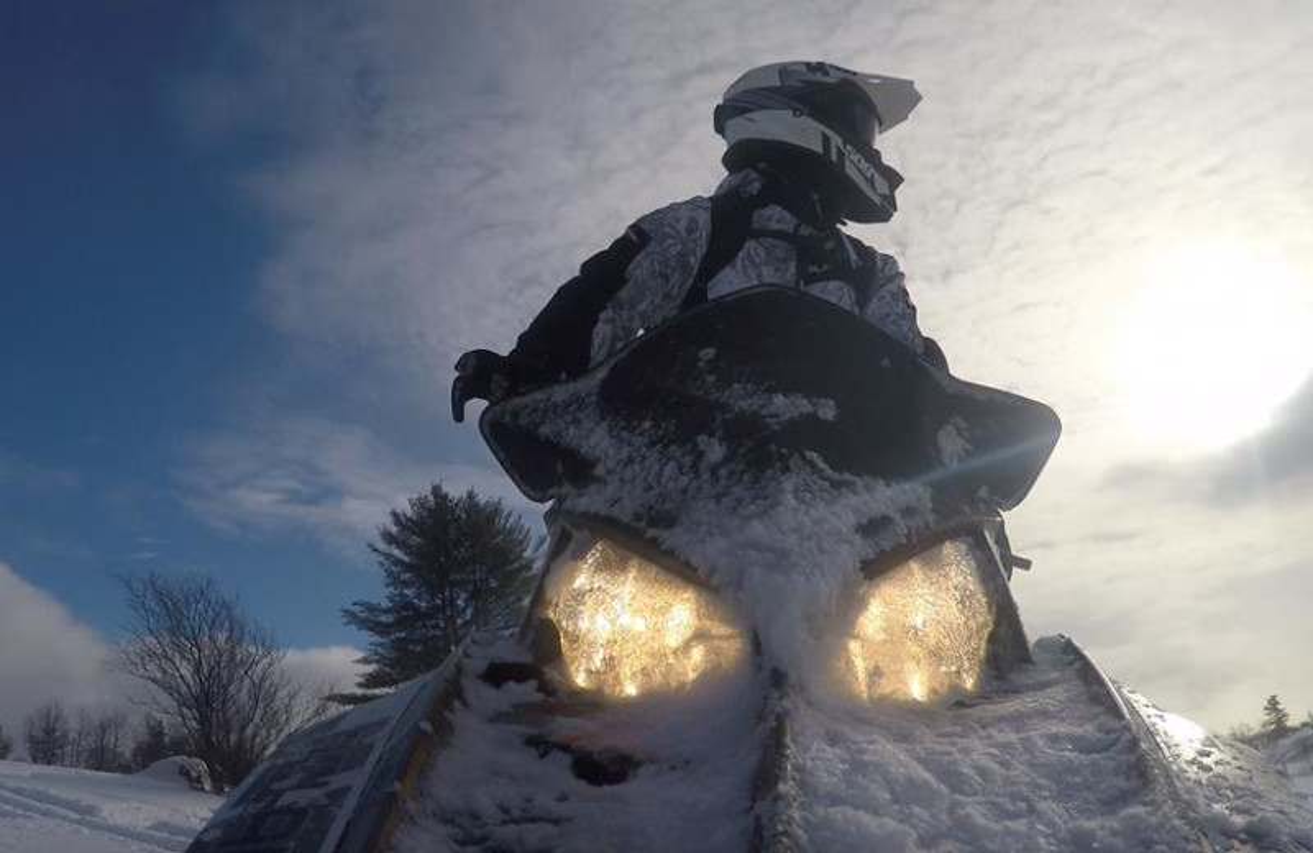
(1) Which of the rider and point (x=841, y=351) is the camera farther from?
Solution: rider
(2) Is the helmet seen at (x=819, y=127) less than 0.9 m away from where the picture was taken? Yes or no?
Solution: No
(3) What's the distance from my viewpoint to the jacket in meters? Just the number.
Solution: 1.9
(4) camera distance: point (x=832, y=82) less than point (x=834, y=570)? Yes or no?
Solution: No
(5) Camera-to-point (x=678, y=381) range in meters? Just the number.
Solution: 1.3
